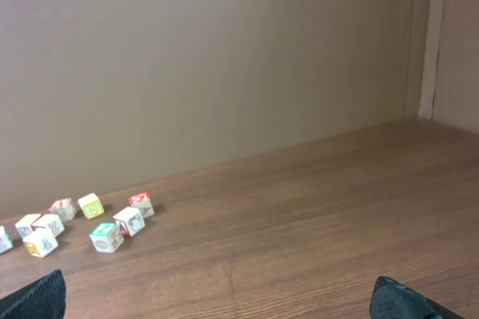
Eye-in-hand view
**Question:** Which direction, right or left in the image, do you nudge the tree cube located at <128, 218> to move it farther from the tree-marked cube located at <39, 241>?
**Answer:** right

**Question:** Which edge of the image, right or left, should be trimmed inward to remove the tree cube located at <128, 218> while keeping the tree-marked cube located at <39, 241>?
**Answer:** right

